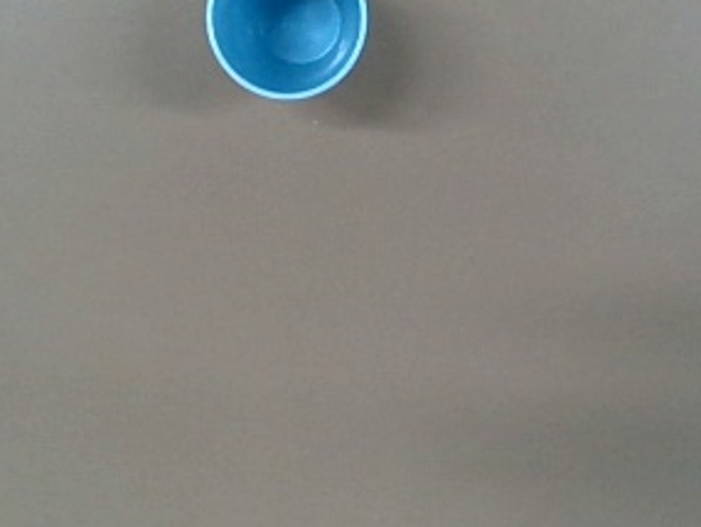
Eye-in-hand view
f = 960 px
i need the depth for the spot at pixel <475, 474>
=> It's roughly 625 mm from the lens.
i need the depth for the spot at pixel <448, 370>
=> It's roughly 609 mm from the lens.
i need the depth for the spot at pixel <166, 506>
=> It's roughly 634 mm from the lens.
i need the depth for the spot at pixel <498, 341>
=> It's roughly 604 mm from the lens.
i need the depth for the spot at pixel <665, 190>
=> It's roughly 580 mm from the lens.
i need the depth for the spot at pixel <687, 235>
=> It's roughly 586 mm from the lens.
